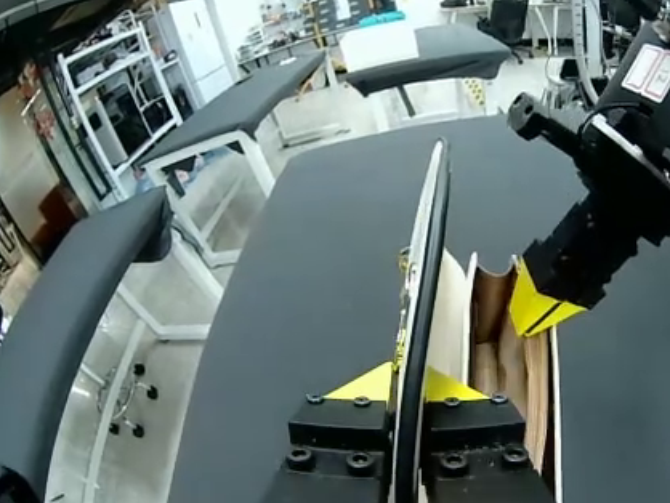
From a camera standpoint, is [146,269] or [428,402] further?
[146,269]

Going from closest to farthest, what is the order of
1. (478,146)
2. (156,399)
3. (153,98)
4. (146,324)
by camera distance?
(478,146) → (156,399) → (146,324) → (153,98)

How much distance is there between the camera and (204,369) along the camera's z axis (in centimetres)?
40.2

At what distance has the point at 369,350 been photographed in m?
0.34

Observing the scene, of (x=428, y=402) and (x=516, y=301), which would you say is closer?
(x=428, y=402)

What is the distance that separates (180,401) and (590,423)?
152.5 centimetres

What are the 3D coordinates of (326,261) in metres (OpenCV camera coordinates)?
(-0.012, 0.014, 0.471)

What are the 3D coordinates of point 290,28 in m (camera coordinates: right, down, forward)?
(-0.883, -3.517, 4.562)

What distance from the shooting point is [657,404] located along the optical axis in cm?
17.3

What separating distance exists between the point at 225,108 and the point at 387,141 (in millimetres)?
1293

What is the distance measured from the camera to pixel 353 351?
0.35 meters

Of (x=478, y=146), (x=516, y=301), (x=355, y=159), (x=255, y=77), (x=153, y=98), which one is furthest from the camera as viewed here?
(x=153, y=98)

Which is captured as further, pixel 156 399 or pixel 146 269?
pixel 146 269

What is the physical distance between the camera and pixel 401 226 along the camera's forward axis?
1.543ft

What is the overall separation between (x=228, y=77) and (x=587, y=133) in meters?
5.33

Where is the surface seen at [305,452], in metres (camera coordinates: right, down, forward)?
(-0.010, 0.049, 0.073)

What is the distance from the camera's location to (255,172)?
55.98 inches

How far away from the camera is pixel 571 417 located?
21.2cm

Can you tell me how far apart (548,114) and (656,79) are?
0.05 metres

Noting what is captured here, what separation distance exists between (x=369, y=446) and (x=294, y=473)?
0.02m

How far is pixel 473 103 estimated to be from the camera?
2.03 metres

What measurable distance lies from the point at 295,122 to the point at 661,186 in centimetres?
382.9

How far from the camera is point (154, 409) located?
1307mm
